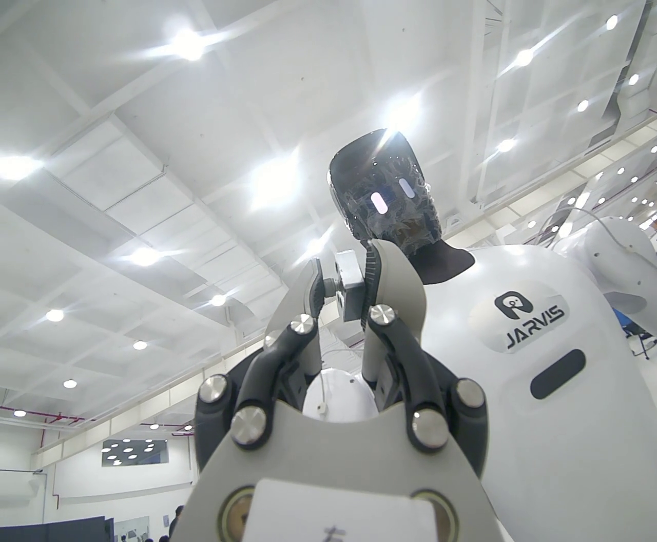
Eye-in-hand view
Looking at this photo, is pixel (159, 373) or pixel (314, 118) farther from where the picture was taken?
That's pixel (159, 373).
What's the depth to pixel (236, 164)?
9.7 feet or so.
Find the distance between pixel (378, 107) and the camera.
9.4 feet from the camera.
How far back from the lens is pixel (356, 202)?
I'd estimate 1.3 feet.
At what distance from the camera does pixel (369, 195) appear?
It's about 1.3 feet away.
Can you tell how far pixel (223, 284) is from the camera?
Around 13.0 feet.
